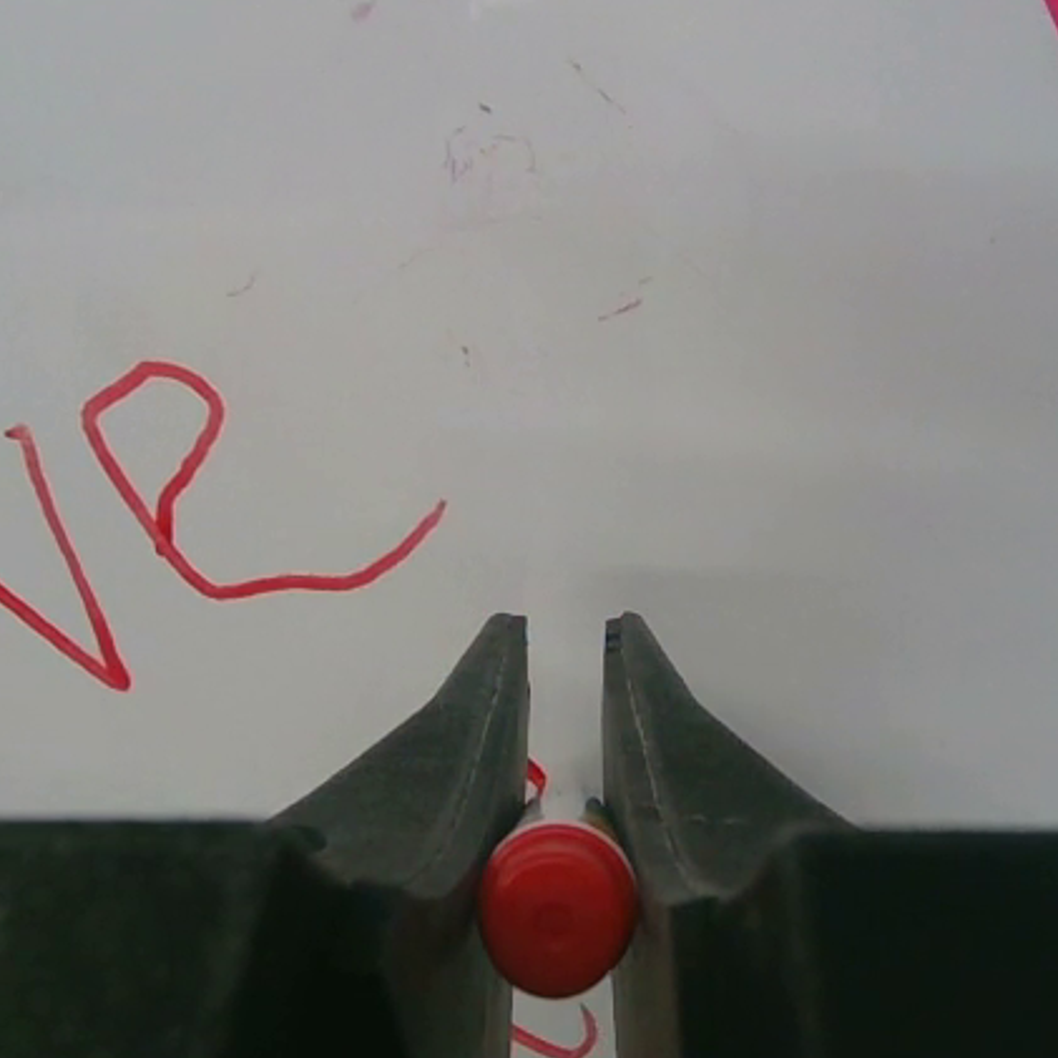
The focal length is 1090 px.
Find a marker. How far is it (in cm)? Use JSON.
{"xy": [559, 913], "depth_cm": 8.3}
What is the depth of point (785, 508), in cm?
17.1
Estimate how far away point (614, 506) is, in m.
0.170
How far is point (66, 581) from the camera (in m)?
0.172
